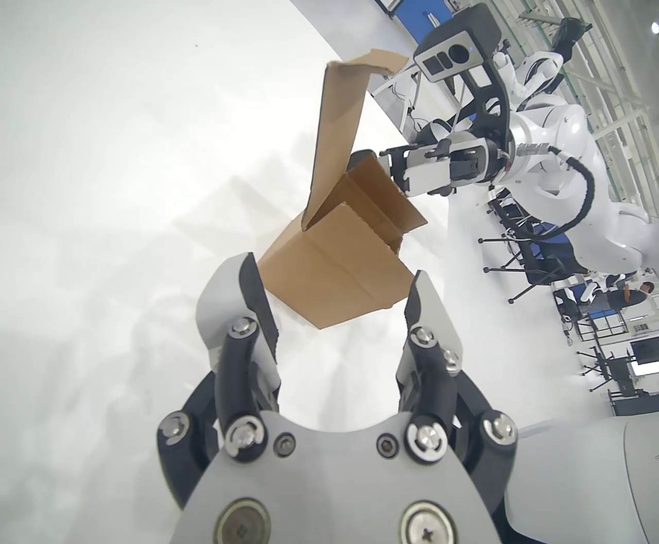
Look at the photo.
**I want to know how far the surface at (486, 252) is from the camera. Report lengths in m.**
Approximately 2.816 m.

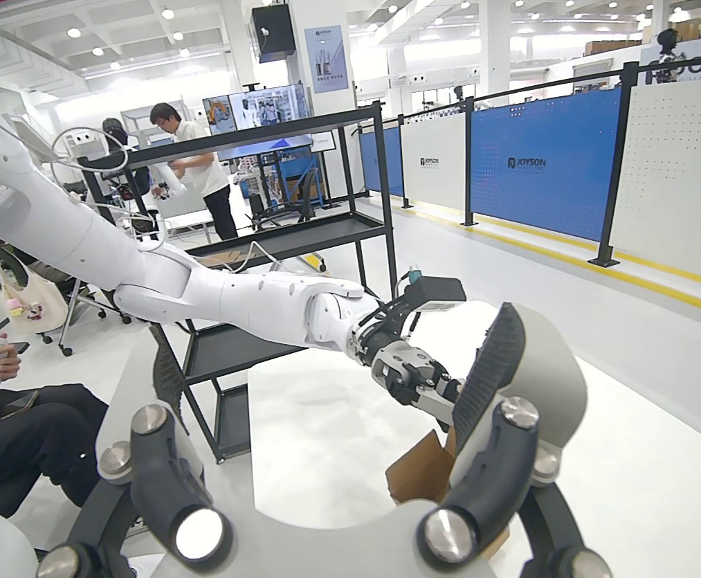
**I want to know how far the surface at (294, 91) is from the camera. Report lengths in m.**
Approximately 3.055 m.

